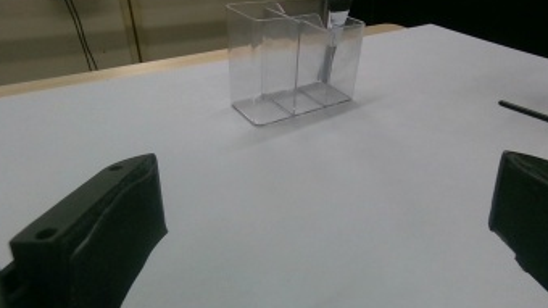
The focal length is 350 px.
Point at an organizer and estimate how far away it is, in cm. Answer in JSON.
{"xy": [292, 58], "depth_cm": 31.5}
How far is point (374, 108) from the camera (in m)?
0.378
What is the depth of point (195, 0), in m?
1.492
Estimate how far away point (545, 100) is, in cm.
41.8
